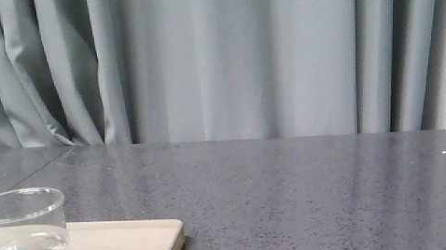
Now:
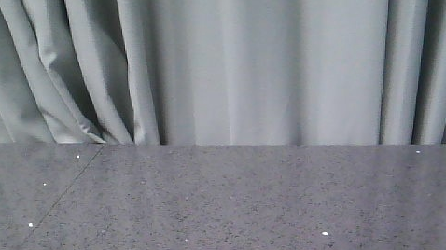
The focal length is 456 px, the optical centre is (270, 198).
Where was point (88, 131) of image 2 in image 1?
[55, 131]
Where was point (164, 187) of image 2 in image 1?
[133, 171]
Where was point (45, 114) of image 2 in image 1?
[11, 117]
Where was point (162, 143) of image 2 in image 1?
[134, 142]
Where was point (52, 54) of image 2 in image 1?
[19, 47]
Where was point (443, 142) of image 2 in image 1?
[422, 128]
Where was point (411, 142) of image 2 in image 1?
[390, 130]
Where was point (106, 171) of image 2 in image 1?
[72, 163]
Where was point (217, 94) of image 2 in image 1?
[190, 89]
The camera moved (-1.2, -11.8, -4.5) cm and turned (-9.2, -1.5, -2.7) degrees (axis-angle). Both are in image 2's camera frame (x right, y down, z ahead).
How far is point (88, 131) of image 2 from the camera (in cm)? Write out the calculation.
Same point in image 1: (55, 131)
Lens distortion: small
Corrected for the turn = (55, 131) rotated by (9.2, 1.5, 2.7) degrees = (67, 45)
Shift in y = 45 - 131 = -86 px
Pixels from centre = 45 - 198 = -153 px
Depth = (focal length * move down - pixels from centre * move ahead) / shift = (456 * (-11.8) - (-153) * (-4.5)) / (-86) = (-5380.8 - 688.5) / (-86) = -6069.3 / (-86) = 70.6 cm
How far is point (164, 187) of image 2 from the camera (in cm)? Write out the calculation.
Same point in image 1: (133, 171)
Lens distortion: small
Corrected for the turn = (133, 171) rotated by (9.2, 1.5, 2.7) degrees = (146, 90)
Shift in y = 90 - 187 = -97 px
Pixels from centre = 90 - 198 = -108 px
Depth = (focal length * move down - pixels from centre * move ahead) / shift = (456 * (-11.8) - (-108) * (-4.5)) / (-97) = (-5380.8 - 486) / (-97) = -5866.8 / (-97) = 60.5 cm
